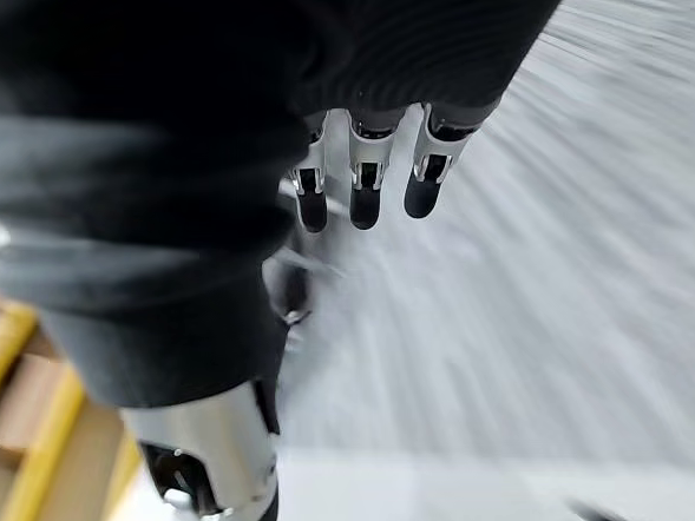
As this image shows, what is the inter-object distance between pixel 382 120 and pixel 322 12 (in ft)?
0.18

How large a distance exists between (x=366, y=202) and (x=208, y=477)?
0.14m

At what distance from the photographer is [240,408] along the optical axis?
6.3cm

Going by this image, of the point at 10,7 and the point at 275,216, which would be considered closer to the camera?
the point at 10,7

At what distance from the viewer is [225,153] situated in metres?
0.05

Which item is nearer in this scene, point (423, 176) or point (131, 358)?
point (131, 358)

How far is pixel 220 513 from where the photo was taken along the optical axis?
0.07m

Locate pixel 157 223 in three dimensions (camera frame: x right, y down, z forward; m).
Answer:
(-0.026, -0.005, 0.049)

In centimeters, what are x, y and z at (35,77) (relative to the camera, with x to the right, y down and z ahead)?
(-3.4, -2.0, 3.9)

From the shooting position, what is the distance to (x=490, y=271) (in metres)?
0.90

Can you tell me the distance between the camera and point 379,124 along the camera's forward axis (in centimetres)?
11.2

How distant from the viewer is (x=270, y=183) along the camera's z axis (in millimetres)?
59

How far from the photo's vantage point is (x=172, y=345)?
0.179 feet

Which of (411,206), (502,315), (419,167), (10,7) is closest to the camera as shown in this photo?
(10,7)

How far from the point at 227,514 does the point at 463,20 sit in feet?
0.32

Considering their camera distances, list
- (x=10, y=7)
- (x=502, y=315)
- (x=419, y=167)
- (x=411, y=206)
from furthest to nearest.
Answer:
(x=502, y=315) → (x=411, y=206) → (x=419, y=167) → (x=10, y=7)

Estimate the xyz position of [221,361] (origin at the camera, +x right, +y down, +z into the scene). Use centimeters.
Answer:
(-2.2, 1.7, 6.0)

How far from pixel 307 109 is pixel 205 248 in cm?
3.0

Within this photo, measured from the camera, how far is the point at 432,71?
64 millimetres

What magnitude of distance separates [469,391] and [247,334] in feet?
2.96

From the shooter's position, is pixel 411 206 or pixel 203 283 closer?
pixel 203 283

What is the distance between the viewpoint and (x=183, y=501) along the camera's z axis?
0.07 meters
